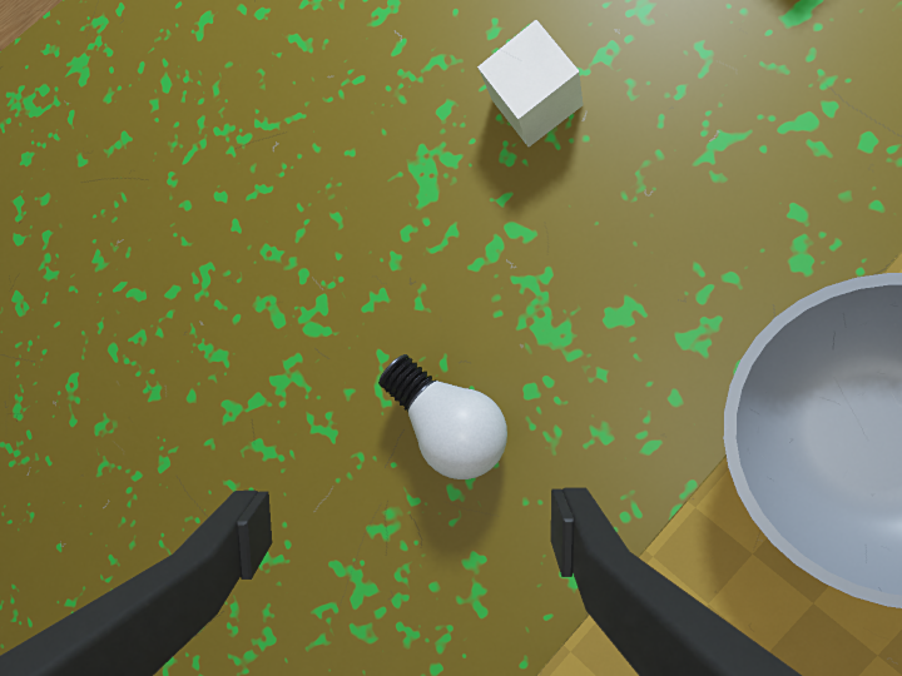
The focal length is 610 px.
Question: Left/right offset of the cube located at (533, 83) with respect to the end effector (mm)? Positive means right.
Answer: 34

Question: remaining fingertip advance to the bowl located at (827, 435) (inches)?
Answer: 1.5

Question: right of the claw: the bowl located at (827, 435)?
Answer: yes

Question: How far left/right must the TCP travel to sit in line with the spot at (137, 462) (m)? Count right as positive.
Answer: -0.114

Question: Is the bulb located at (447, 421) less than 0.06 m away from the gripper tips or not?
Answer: yes

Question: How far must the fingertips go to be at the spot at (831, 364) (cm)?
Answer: 12.6

